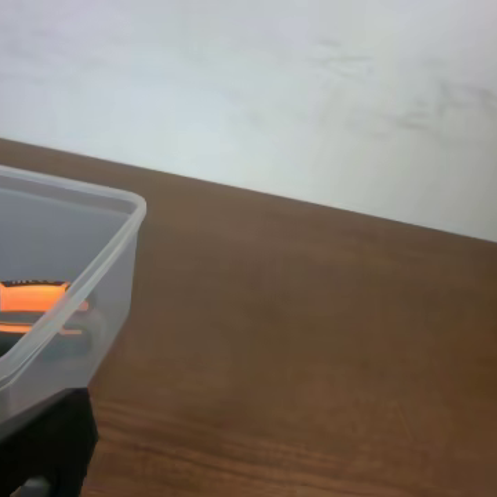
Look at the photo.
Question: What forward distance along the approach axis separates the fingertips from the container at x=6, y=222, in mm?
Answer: Around 234 mm forward.

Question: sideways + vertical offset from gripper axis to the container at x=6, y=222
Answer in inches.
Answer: Move 8.8 in to the left and 1.9 in down.

